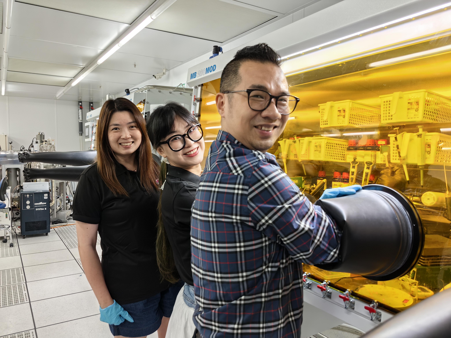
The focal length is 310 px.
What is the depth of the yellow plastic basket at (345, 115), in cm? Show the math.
Edges: (319, 114), (380, 113)
True size ~ 31.6 cm
Apparent size = sqrt((380 - 319)**2 + (114 - 113)**2) = 61 px
Depth = focal length * true size / apparent size = 310 * 31.6 / 61 = 160.6 cm
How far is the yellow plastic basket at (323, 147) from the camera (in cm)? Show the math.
Edges: (293, 141), (347, 144)
True size ~ 31.3 cm
Apparent size = sqrt((347 - 293)**2 + (144 - 141)**2) = 54 px
Depth = focal length * true size / apparent size = 310 * 31.3 / 54 = 179.7 cm
